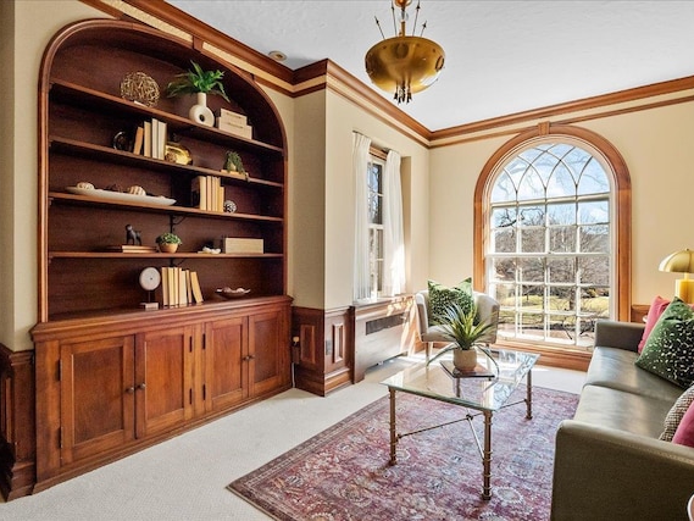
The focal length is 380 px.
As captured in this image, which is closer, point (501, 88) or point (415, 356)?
point (501, 88)

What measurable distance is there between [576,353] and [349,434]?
279cm

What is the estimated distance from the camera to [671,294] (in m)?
3.56

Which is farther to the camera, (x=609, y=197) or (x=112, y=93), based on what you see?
(x=609, y=197)

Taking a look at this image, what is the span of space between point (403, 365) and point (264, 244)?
6.55ft

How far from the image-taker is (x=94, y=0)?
7.55 feet

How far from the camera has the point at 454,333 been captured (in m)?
2.37

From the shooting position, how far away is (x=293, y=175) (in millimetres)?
3503

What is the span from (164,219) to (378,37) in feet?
6.86

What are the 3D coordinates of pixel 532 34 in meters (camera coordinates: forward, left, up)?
(2.73, -1.34, 1.63)

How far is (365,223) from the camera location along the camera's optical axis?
389cm

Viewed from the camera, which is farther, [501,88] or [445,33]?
[501,88]

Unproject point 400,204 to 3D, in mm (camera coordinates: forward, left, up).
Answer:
(4554, -645, 671)

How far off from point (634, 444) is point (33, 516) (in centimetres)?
253

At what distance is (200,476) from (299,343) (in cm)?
145

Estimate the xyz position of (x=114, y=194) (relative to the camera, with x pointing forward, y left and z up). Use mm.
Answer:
(2368, 1415, 401)

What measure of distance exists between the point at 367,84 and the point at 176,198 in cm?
204

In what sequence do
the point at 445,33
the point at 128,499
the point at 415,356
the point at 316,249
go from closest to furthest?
the point at 128,499 < the point at 445,33 < the point at 316,249 < the point at 415,356

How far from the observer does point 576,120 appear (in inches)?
158

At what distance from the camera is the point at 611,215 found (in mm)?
3903

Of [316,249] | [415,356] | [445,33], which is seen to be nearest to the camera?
[445,33]

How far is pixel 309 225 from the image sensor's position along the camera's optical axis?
341 centimetres

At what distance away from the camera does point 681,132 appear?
11.5 ft
